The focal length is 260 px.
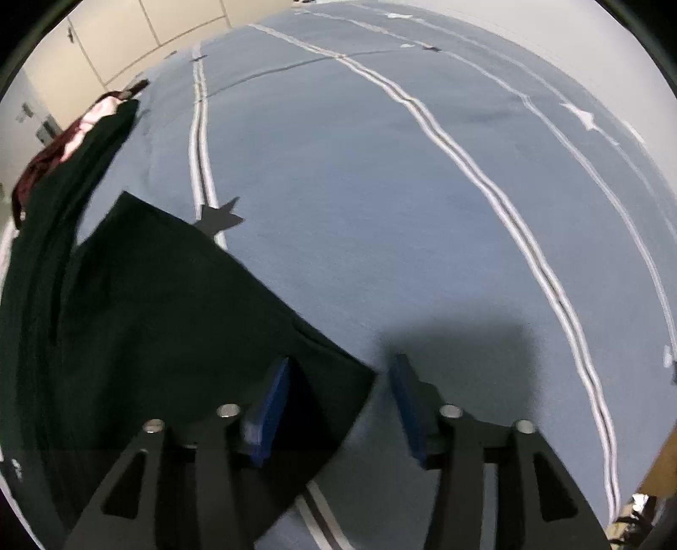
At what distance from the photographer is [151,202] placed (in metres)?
0.190

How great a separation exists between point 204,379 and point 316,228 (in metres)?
0.106

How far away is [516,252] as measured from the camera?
13.4cm

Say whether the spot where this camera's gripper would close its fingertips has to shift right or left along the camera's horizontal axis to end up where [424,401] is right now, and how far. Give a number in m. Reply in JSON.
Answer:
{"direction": "right", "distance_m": 0.029}

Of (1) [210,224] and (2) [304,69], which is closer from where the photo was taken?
(1) [210,224]

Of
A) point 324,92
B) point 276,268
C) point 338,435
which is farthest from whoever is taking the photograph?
point 324,92

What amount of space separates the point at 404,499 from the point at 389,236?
0.146 metres

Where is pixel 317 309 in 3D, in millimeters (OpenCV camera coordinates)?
(-10, 8, 136)

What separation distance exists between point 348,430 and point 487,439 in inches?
2.74

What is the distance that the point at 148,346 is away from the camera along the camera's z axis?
12.4 cm

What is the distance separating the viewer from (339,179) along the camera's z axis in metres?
0.164

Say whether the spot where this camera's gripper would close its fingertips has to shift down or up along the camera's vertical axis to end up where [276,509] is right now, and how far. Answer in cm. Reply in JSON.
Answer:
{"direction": "down", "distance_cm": 7.6}

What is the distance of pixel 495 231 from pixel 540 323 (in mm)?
64

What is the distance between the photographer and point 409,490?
10.1 cm

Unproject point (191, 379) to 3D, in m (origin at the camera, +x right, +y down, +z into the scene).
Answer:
(-0.077, 0.046, 0.117)

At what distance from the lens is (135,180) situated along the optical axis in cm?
21.0

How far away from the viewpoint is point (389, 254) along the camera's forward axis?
0.143 m

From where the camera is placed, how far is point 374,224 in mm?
150

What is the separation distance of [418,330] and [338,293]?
46mm

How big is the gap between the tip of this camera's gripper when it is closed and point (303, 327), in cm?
2.7

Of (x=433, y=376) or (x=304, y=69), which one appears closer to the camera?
(x=433, y=376)

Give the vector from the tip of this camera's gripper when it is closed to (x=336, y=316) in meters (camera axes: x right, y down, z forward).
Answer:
(-0.002, -0.025, 0.004)

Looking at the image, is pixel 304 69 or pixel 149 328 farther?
pixel 304 69

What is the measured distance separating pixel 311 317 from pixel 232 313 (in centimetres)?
4.2

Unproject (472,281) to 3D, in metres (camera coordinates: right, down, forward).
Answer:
(0.076, -0.007, 0.133)

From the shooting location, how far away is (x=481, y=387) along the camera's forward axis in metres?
0.113

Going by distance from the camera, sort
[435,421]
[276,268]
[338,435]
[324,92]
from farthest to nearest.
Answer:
[324,92] > [276,268] > [338,435] > [435,421]
